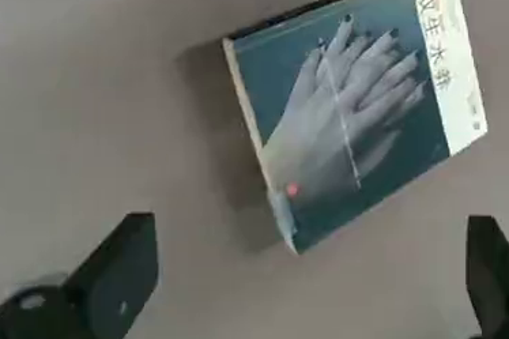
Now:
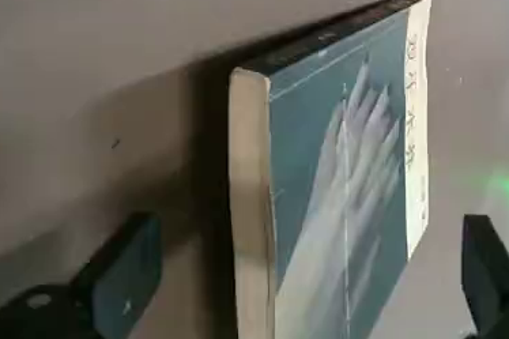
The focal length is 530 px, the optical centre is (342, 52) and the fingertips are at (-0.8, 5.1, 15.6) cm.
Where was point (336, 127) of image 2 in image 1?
[316, 62]
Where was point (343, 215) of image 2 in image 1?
[336, 114]
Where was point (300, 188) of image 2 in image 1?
[277, 98]
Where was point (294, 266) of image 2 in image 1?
[277, 137]
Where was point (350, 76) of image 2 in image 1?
[328, 31]
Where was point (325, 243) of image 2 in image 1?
[314, 128]
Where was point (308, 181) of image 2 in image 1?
[284, 94]
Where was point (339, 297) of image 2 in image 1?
[342, 161]
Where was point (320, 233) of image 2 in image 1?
[305, 122]
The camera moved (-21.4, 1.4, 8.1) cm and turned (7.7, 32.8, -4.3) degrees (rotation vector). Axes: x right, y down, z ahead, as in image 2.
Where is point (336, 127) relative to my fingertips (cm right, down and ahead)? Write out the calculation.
Same point in image 1: (316, 62)
Lens distortion: small
With the camera's turn undone = (316, 62) rotated by (-7.7, -32.8, 4.3) degrees = (-45, 131)
Parallax in x = -45 - 336 = -381 px
Pixels from centre = -45 - 342 = -387 px
Depth = (focal length × move right - pixels from centre × move ahead) / parallax = (530 × (-21.4) - (-387) × 8.1) / (-381) = (-11342 - (-3134.7)) / (-381) = -8207.3 / (-381) = 21.5 cm
Right of the camera = (x - centre x) × depth / focal length = (336 - 342) × 21.5 / 530 = -0.2 cm
Down from the camera = (y - centre y) × depth / focal length = (127 - 52) × 21.5 / 530 = 3.0 cm
Offset = (right, down, depth) - fingertips = (-0.2, 3.0, 21.5) - (-0.8, 5.1, 15.6) = (0.6, -2.1, 5.9) cm
Is that point where the fingertips would close? no
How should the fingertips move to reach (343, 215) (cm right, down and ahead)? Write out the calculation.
Same point in image 1: (336, 114)
Lens distortion: small
With the camera's turn undone = (336, 114) rotated by (-7.7, -32.8, 4.3) degrees = (-24, 196)
Parallax in x = -24 - 343 = -367 px
Pixels from centre = -24 - 342 = -366 px
Depth = (focal length × move right - pixels from centre × move ahead) / parallax = (530 × (-21.4) - (-366) × 8.1) / (-367) = (-11342 - (-2964.6)) / (-367) = -8377.4 / (-367) = 22.8 cm
Right of the camera = (x - centre x) × depth / focal length = (343 - 342) × 22.8 / 530 = 0.0 cm
Down from the camera = (y - centre y) × depth / focal length = (215 - 52) × 22.8 / 530 = 7.0 cm
Offset = (right, down, depth) - fingertips = (0.0, 7.0, 22.8) - (-0.8, 5.1, 15.6) = (0.8, 1.9, 7.2) cm
Is that point where the fingertips would close? no
